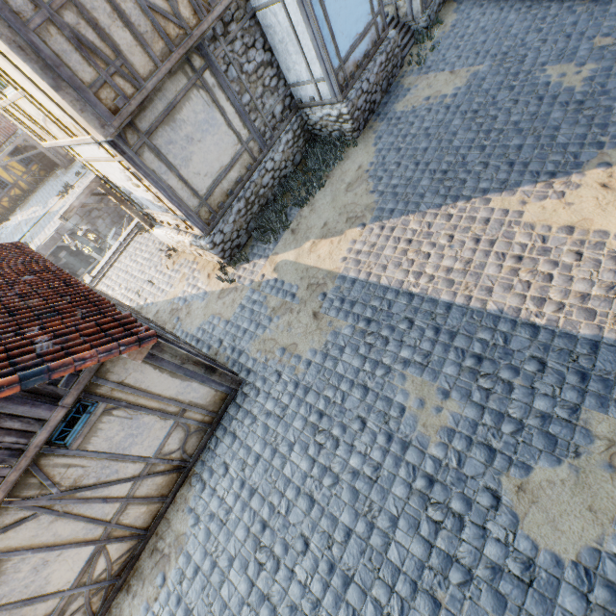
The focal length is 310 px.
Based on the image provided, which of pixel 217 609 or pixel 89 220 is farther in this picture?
pixel 89 220

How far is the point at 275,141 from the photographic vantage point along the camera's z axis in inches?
354

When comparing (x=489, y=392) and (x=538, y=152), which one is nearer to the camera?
(x=489, y=392)

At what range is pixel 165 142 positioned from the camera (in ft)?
22.2

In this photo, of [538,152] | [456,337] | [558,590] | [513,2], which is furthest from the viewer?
[513,2]

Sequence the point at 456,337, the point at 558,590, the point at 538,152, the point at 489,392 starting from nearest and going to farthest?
1. the point at 558,590
2. the point at 489,392
3. the point at 456,337
4. the point at 538,152

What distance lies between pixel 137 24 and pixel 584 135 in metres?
8.51

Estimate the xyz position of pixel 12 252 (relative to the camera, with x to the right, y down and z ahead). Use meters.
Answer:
(-7.05, -1.32, 7.34)

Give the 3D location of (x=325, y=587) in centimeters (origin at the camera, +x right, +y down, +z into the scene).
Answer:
(25, 398, 439)

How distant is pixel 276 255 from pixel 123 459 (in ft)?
17.9

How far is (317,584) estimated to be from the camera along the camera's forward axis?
4445mm

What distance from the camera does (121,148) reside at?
243 inches

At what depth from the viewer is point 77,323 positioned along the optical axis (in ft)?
13.3

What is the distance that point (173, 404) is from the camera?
5465 millimetres

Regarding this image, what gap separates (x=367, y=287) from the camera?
648cm

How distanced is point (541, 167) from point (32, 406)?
9068 millimetres

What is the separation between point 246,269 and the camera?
27.7ft

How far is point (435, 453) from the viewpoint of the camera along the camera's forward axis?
4.57 m

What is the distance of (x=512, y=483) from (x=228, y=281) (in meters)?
7.18

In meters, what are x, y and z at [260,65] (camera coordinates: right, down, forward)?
(-1.24, -6.30, 8.02)

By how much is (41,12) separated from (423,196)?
7156 millimetres

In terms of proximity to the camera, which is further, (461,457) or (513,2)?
(513,2)

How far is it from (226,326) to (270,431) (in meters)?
2.96
